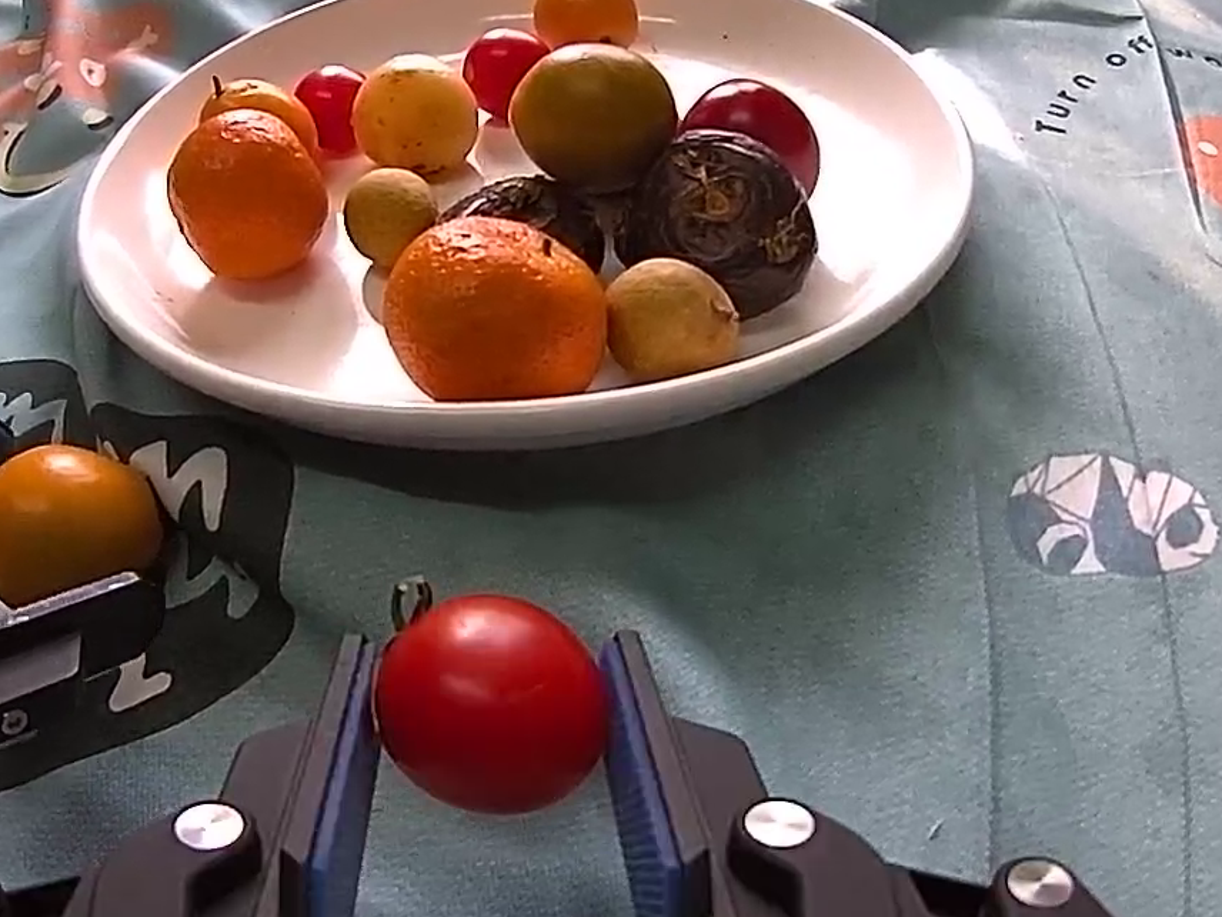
- To get the red tomato at pixel (488, 694) sharp after focusing on the orange fruit at pixel (488, 307), would the focus have to move farther out?
[1] no
[2] yes
- 1
- If the robot kept only the left half of the image, would the part of the white plate at pixel (297, 347) still be visible?
[1] no
[2] yes
- 2
- A laser rangefinder at the camera fires one pulse that strikes both the red tomato at pixel (488, 694) and the orange fruit at pixel (488, 307). Does the reflection off the red tomato at pixel (488, 694) come back later?
[1] no
[2] yes
- 1
- Suppose another picture is butted against this photo's right edge. Is the small red fruit at pixel (330, 89) nearer that shared border than the opposite edge?
[1] yes
[2] no
- 2
